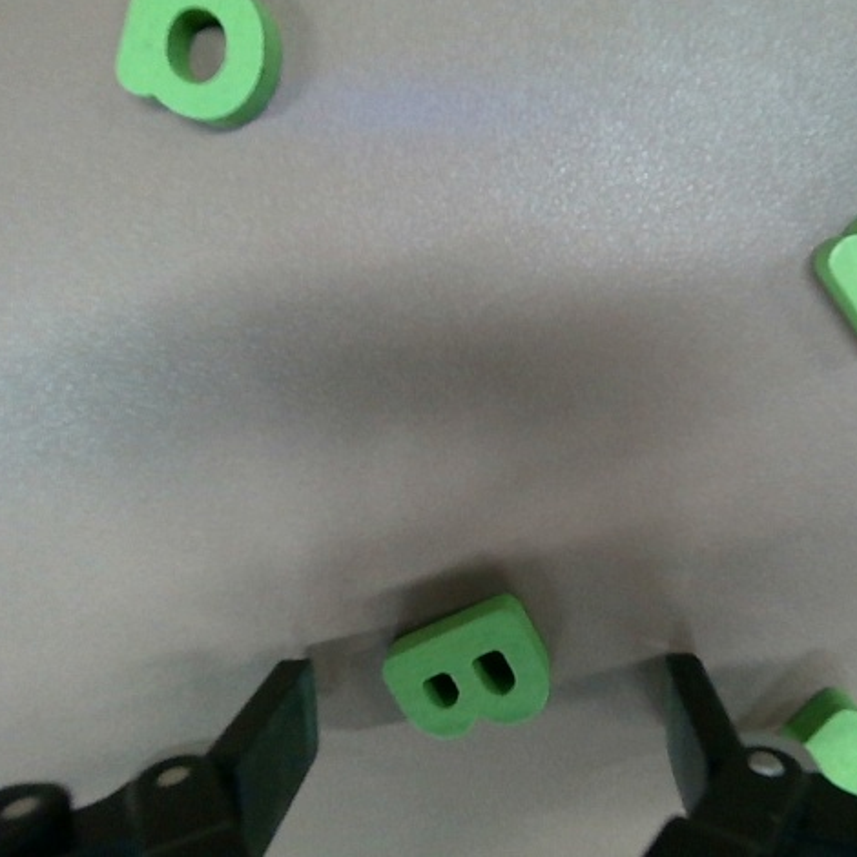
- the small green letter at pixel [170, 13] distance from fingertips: 6 inches.
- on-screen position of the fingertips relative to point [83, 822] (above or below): Above.
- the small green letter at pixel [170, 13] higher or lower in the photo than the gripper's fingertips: Higher.
